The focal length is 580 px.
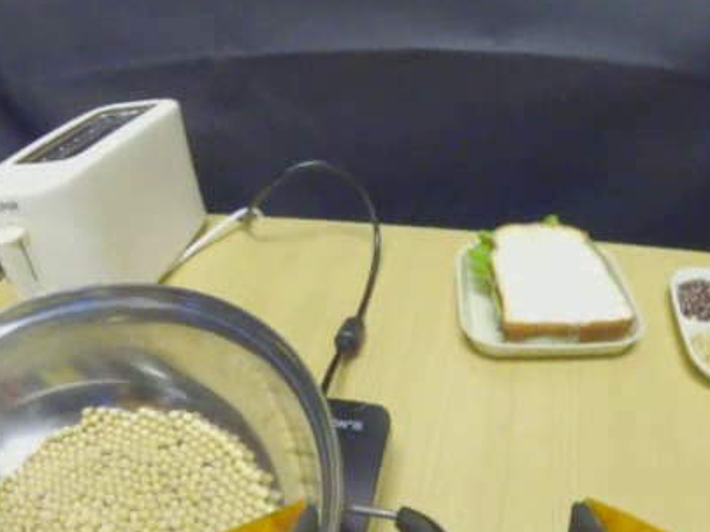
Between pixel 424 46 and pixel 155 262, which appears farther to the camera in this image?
pixel 424 46

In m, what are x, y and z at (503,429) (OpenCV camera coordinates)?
(0.099, 0.126, 0.360)

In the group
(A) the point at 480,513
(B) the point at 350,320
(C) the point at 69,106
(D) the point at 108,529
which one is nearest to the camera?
(D) the point at 108,529

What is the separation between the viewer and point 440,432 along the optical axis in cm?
36.2

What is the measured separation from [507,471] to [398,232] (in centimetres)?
32.5

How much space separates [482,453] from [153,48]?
61.6 cm

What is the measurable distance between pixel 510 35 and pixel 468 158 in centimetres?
17.0

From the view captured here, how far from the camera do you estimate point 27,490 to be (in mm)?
234

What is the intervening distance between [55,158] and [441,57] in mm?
410

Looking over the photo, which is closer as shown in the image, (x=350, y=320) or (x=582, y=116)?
(x=350, y=320)

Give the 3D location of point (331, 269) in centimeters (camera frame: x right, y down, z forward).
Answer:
(-2.3, 0.4, 53.3)

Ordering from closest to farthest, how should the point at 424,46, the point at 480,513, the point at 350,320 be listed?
1. the point at 480,513
2. the point at 350,320
3. the point at 424,46

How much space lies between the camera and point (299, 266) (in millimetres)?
542

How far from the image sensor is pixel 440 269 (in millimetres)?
524

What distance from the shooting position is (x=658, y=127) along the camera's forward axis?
56.1 cm

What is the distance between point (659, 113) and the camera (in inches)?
21.73

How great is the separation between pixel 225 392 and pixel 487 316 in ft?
0.807

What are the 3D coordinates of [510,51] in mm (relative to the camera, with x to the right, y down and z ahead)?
(160, -268, 559)

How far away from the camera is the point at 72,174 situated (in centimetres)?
39.1

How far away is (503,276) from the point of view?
0.444m

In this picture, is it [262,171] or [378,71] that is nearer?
[378,71]

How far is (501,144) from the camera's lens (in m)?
0.618

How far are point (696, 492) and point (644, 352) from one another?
0.150 metres
